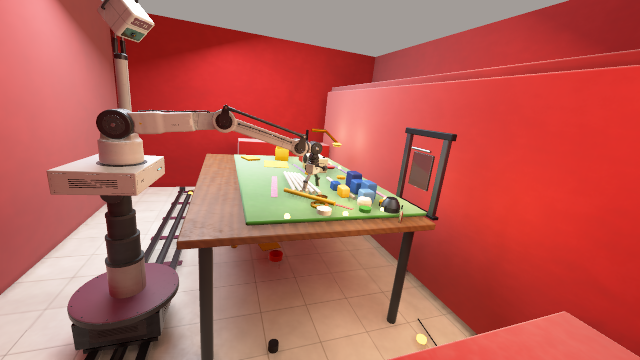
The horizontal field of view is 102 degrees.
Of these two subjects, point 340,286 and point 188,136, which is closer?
point 340,286

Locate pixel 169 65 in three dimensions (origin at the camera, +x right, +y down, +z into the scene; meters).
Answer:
(-1.944, -1.479, 3.376)

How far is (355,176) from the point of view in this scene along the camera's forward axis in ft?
6.087

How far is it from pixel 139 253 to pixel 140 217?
1.707m

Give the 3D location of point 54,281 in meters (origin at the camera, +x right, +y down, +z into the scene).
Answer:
(-1.771, 0.677, 1.744)

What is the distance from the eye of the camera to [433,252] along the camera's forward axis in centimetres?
191.7

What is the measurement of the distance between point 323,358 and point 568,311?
1171 millimetres

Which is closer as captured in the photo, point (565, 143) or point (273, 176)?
point (565, 143)

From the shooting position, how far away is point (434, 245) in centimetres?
190.9

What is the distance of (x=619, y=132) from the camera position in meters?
1.017

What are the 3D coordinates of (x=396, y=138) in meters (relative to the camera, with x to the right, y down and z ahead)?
(0.683, -0.371, 2.336)

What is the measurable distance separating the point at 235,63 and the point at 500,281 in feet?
12.339

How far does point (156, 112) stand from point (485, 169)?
176.9cm

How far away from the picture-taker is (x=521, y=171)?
1.352 m

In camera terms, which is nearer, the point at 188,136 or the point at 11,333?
the point at 11,333

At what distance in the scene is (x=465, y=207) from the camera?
5.462ft

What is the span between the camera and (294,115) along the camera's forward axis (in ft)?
13.393

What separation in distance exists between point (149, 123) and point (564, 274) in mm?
1996

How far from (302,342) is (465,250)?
44.97 inches

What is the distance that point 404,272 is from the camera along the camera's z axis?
1578mm

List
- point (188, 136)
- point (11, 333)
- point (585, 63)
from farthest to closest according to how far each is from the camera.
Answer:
point (188, 136)
point (11, 333)
point (585, 63)

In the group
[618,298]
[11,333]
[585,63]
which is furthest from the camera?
[11,333]

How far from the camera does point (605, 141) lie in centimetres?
105.4
